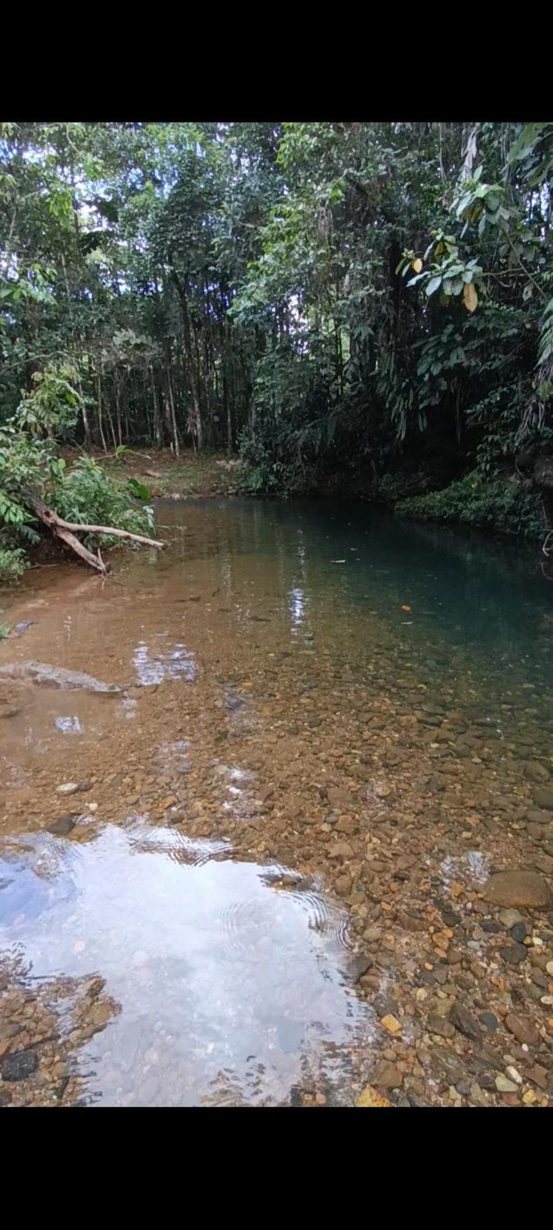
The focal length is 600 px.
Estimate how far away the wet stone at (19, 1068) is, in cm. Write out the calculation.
Edge pixels: (0, 1065), (38, 1065)
Physical size: about 11.5 cm
Size in the image = 38 - 0 = 38 px
Distance from the camera = focal length * physical size / size in the image = 600 * 11.5 / 38 = 181.6 cm
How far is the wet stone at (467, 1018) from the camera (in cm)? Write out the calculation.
Edge pixels: (451, 1005), (478, 1040)
Physical size: about 14.2 cm
Size in the image = sqrt((478 - 451)^2 + (1040 - 1005)^2) = 44 px
Distance from the camera = focal length * physical size / size in the image = 600 * 14.2 / 44 = 193.6 cm
